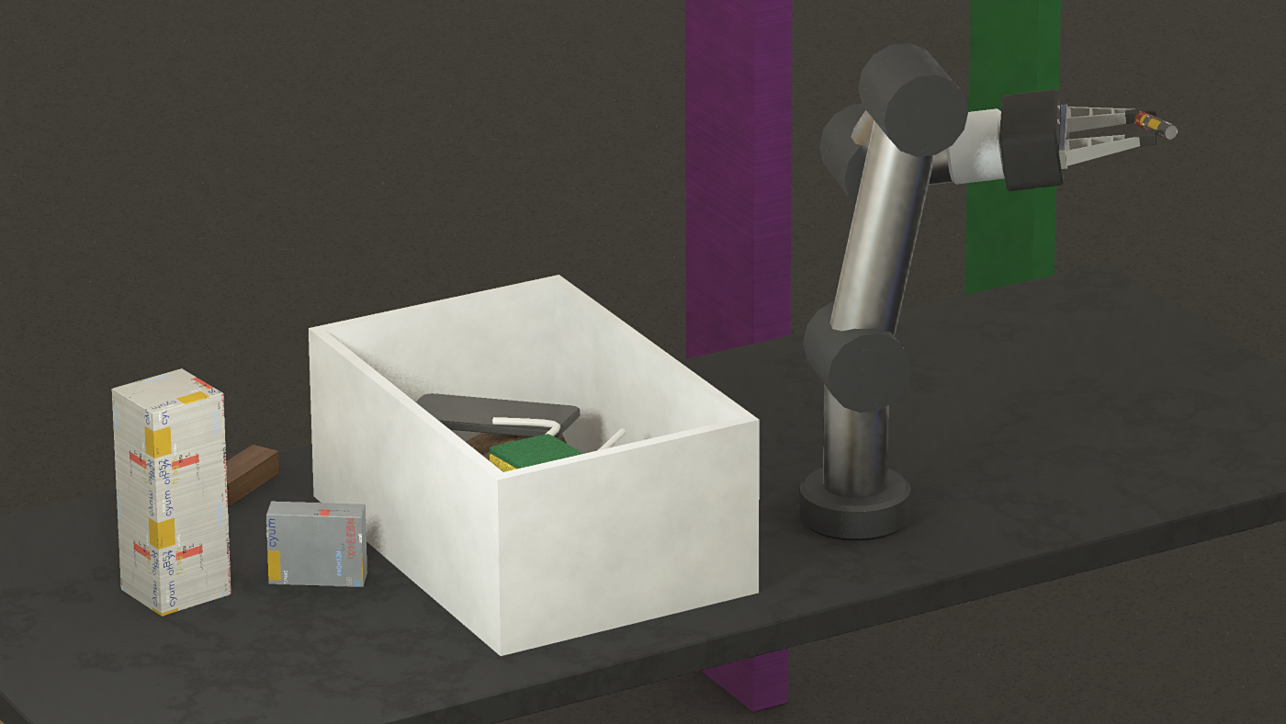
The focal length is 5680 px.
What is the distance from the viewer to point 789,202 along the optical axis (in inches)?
257.58

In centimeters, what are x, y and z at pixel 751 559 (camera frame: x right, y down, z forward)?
(9.7, 17.6, 506.9)

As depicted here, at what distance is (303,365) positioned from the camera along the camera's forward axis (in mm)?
7744

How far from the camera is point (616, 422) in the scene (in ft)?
17.225

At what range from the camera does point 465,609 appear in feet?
16.474

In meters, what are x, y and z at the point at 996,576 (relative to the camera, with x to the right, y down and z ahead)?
(0.320, 0.194, 5.139)

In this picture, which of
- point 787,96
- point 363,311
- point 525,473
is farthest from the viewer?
point 363,311

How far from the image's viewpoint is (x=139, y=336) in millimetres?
7837

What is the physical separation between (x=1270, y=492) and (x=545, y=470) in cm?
75.4

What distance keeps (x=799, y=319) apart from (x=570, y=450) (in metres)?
2.821

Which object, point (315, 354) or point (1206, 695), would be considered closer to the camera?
point (315, 354)

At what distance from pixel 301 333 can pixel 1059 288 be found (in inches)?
90.43

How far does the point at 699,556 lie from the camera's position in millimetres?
5040

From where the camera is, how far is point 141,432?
4993 millimetres

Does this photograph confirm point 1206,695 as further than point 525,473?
Yes

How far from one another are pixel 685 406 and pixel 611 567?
0.196m

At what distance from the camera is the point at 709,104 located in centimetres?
656.6
